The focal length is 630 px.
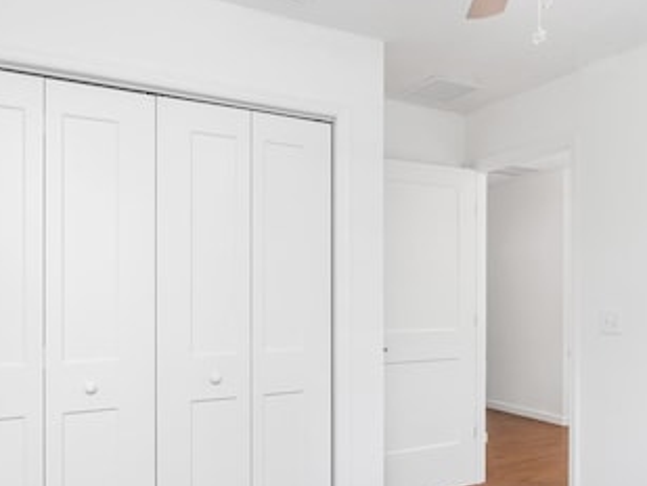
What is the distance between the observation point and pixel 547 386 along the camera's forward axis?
5.81 meters

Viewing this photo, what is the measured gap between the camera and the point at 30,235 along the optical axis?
2422 mm

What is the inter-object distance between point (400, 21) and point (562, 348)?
3989 millimetres

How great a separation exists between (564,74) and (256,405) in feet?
7.87

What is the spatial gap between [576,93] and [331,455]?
7.53 feet

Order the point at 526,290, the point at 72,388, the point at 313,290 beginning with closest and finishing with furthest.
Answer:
1. the point at 72,388
2. the point at 313,290
3. the point at 526,290

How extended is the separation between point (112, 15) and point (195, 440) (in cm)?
169

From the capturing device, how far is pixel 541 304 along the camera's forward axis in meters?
6.04

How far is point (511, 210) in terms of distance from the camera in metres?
6.46

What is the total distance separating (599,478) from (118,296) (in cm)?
248

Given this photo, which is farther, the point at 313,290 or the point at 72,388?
the point at 313,290

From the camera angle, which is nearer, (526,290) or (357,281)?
(357,281)

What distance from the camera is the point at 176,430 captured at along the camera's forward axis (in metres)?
2.58

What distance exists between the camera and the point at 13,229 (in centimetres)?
240

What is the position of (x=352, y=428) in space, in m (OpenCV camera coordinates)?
(0.14, 0.88, 2.89)

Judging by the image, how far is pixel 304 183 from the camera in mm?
2922

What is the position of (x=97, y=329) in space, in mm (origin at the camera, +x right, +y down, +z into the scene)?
(-845, 342, 2494)

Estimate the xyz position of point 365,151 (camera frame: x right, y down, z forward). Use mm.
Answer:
(212, -422, 3022)

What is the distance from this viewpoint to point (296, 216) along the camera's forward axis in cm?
289

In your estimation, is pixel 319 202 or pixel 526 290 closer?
pixel 319 202

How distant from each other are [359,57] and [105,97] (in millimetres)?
1139

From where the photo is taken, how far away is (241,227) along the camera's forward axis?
2.78 metres

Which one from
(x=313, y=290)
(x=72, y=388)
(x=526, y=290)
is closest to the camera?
(x=72, y=388)
